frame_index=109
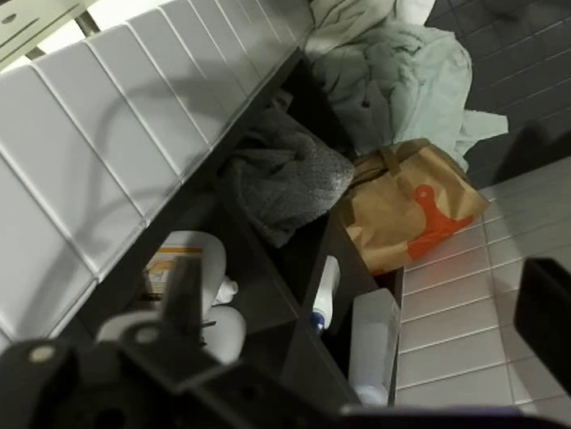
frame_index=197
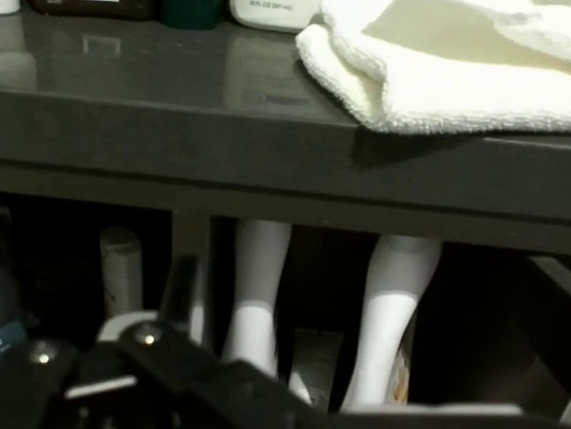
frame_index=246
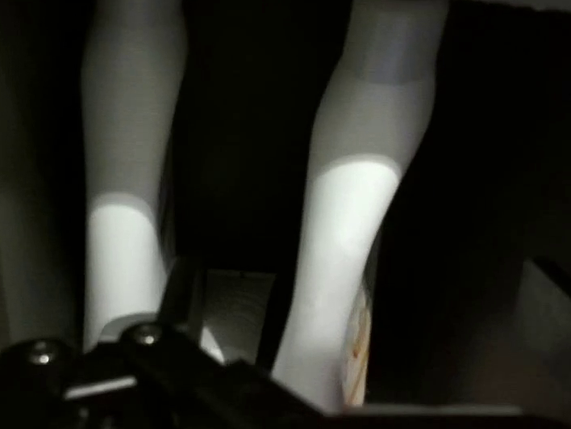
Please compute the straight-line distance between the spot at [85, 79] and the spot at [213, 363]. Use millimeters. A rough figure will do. 152 mm
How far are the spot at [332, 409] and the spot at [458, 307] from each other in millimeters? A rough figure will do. 80 mm
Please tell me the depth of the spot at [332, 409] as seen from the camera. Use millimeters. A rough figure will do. 254 mm
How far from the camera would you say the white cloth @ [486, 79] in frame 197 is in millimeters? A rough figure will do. 268 mm
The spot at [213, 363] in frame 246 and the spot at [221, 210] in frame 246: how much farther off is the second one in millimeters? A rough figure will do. 274 mm
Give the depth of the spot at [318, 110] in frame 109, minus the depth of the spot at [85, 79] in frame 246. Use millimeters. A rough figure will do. 891 mm
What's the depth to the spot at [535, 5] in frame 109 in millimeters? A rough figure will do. 1066 mm
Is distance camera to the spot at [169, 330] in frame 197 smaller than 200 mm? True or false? True
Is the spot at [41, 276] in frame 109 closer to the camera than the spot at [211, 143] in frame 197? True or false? False
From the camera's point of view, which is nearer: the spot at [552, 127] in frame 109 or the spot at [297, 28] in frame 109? The spot at [297, 28] in frame 109
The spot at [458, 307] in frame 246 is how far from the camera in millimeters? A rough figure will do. 286 mm
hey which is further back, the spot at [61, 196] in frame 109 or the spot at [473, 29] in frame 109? The spot at [473, 29] in frame 109
